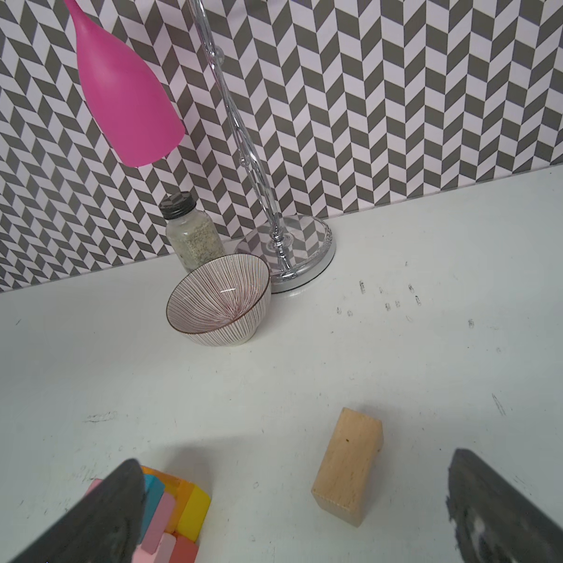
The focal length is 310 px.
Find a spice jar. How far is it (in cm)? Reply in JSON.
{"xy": [192, 235], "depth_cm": 38.3}
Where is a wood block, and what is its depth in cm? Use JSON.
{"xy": [354, 444], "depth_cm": 21.1}
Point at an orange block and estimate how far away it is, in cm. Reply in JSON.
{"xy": [179, 487], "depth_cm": 21.3}
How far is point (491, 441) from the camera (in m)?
0.218
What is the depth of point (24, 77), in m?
0.408
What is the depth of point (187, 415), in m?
0.297
